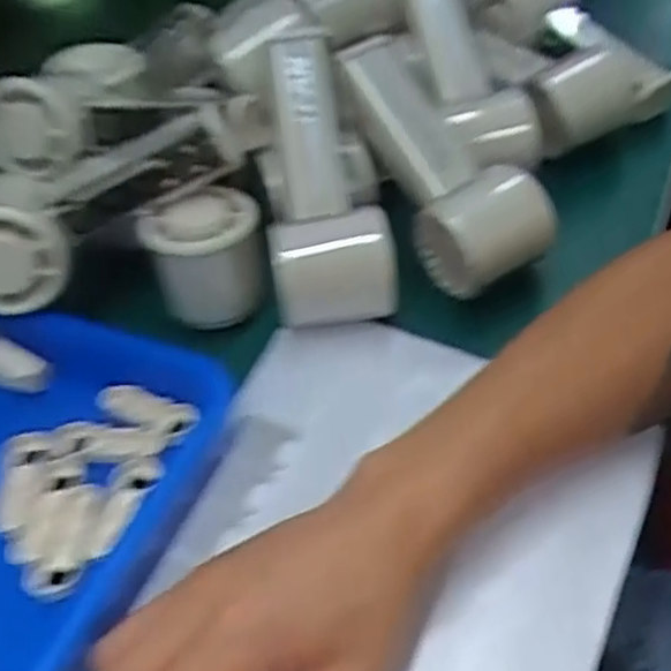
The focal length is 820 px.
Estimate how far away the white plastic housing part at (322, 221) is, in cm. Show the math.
Opposite edges: (301, 36), (342, 323)
True span ≈ 15.3 cm
Span in the image = √((342 − 301)² + (323 − 36)²) = 290 px
Distance from the camera = focal length × true span ÷ span in the image = 820 × 15.3 ÷ 290 = 43.3 cm
